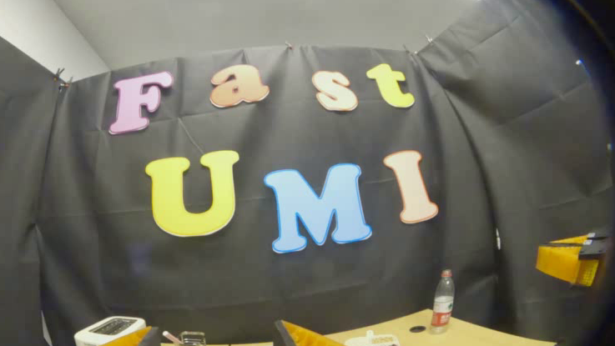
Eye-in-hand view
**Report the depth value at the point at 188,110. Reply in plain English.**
The estimated depth of the point at 188,110 from the camera is 99.0 cm.

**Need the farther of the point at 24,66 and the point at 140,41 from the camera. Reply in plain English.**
In this photo, of the point at 24,66 and the point at 140,41, the more distant one is the point at 140,41.

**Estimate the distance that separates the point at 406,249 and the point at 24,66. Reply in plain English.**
As the crow flies, the point at 406,249 to the point at 24,66 is 192.3 cm.

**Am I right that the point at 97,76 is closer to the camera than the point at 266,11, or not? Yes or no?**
yes

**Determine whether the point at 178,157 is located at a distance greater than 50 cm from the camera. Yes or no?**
yes

